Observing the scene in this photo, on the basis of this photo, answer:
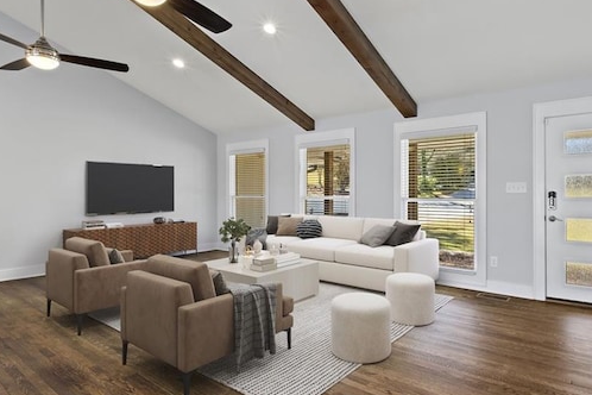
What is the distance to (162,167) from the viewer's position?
24.1ft

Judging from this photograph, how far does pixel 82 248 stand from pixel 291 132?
3929 mm

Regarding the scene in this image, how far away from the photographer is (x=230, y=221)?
4306 millimetres

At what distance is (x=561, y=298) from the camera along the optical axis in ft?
13.5

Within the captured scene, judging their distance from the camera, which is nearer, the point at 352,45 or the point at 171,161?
the point at 352,45

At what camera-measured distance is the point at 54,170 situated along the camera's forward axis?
20.1 ft

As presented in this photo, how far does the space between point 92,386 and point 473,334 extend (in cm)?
295

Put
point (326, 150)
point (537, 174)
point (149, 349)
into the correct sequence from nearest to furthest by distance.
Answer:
point (149, 349), point (537, 174), point (326, 150)

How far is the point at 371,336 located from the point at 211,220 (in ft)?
19.4

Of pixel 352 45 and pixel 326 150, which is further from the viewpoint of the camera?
pixel 326 150

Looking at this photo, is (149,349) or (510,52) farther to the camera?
(510,52)

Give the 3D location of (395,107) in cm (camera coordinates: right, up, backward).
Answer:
(144, 130, -537)

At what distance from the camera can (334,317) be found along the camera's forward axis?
2963mm

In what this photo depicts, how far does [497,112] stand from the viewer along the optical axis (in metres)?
4.51

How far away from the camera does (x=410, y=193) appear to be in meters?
5.46

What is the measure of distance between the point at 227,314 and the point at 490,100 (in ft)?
13.2

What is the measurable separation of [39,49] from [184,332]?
2.78m

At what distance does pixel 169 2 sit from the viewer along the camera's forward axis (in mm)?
2627

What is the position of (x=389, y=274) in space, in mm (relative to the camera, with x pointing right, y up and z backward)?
(1106, -895, -4455)

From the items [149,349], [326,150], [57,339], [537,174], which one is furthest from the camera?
[326,150]

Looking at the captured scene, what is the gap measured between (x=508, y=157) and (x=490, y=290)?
1.65 m

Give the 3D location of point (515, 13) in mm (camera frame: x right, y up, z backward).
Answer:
(2020, 1692, -3292)

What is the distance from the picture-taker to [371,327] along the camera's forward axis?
9.30 ft
